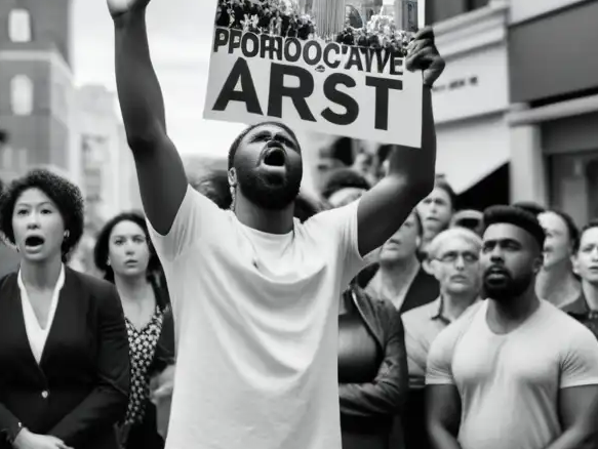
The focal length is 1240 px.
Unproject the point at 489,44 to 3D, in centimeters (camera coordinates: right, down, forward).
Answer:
(302, -285, 1953)

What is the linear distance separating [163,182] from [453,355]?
2402 millimetres

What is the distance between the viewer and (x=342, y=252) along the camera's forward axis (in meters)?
3.87

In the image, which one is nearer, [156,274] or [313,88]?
[313,88]

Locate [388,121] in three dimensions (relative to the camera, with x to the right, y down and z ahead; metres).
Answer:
(0.30, -0.34, 4.12)

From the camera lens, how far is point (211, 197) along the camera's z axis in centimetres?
601

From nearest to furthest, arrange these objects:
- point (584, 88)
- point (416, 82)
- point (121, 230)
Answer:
point (416, 82), point (121, 230), point (584, 88)

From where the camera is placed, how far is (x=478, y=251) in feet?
22.1

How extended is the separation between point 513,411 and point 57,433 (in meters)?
1.92

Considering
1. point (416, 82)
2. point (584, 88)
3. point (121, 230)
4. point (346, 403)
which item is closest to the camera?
point (416, 82)

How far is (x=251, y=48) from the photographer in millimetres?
4093

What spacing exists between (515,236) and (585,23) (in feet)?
39.8

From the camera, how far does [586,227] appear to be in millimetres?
7220

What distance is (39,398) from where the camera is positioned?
5.15 m

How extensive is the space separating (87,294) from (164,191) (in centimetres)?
184

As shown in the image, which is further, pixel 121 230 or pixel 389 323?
pixel 121 230

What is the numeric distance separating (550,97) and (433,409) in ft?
43.6

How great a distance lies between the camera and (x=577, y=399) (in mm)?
5360

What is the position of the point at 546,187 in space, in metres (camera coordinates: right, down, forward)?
(3.68, -0.56, 18.39)

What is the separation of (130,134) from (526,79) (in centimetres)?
1560

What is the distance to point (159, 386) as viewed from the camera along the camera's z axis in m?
6.48

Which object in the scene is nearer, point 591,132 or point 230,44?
point 230,44

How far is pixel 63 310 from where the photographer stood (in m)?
5.22
